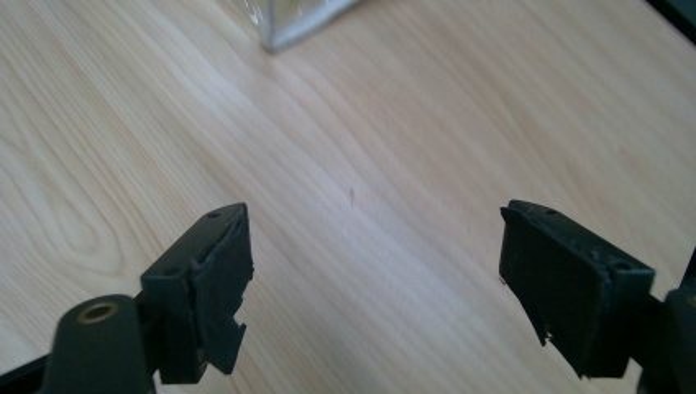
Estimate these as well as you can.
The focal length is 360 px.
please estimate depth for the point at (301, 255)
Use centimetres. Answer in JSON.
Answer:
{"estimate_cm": 17.1}
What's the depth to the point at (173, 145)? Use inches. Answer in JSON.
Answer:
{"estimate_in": 6.7}
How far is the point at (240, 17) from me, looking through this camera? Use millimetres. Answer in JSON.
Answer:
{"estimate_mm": 206}
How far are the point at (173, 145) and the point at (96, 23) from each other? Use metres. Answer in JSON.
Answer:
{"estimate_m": 0.079}
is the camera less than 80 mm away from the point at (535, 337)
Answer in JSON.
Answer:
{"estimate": false}
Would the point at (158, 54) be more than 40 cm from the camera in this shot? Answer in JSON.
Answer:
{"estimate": false}
